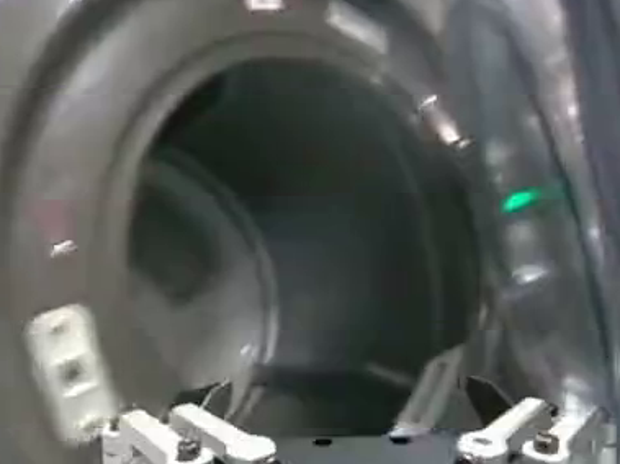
Question: Measure the straight-line distance from point (8, 36) to point (31, 273). In centimetres, please. Use a full sentence.
Answer: The distance of point (8, 36) from point (31, 273) is about 14.9 centimetres.

Question: Estimate the distance from the camera to point (8, 36). In centimetres, please. Use a full sentence.
Answer: The camera's distance to point (8, 36) comes out to 35.2 centimetres.

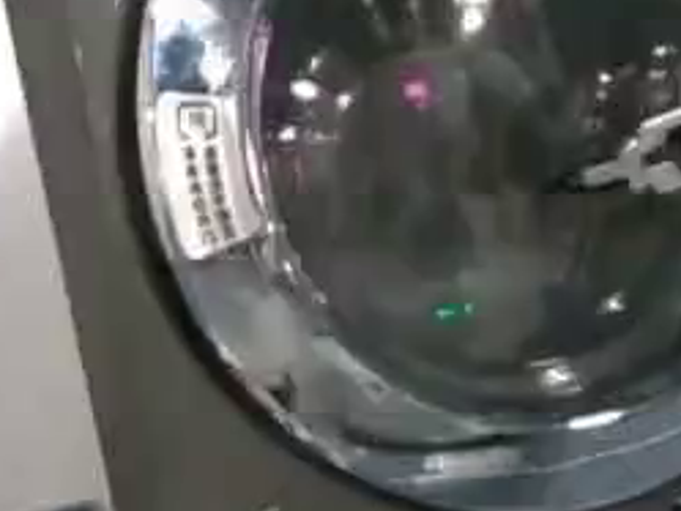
Question: Measure the straight-line distance from the door at (444, 157) to point (362, 392). In centimetres, please. Use a full sentence.
Answer: The distance of the door at (444, 157) from point (362, 392) is about 19.6 centimetres.

Question: Estimate the distance from the camera to point (296, 86). In centimetres, please. Use a full sentence.
Answer: The camera's distance to point (296, 86) comes out to 66.6 centimetres.

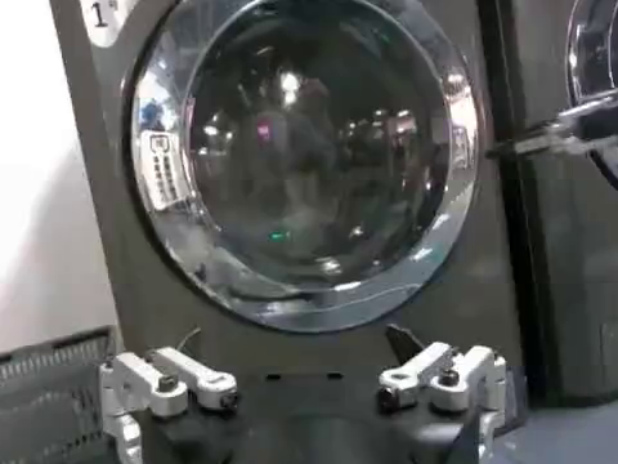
Question: Measure the straight-line distance from point (480, 320) to point (66, 307). In centimetres, please. Use a full sentence.
Answer: The distance of point (480, 320) from point (66, 307) is about 131.7 centimetres.

Question: Estimate the distance from the camera to the whole door at (304, 150). In centimetres, please. Use a full sentence.
Answer: The camera's distance to the whole door at (304, 150) comes out to 70.4 centimetres.

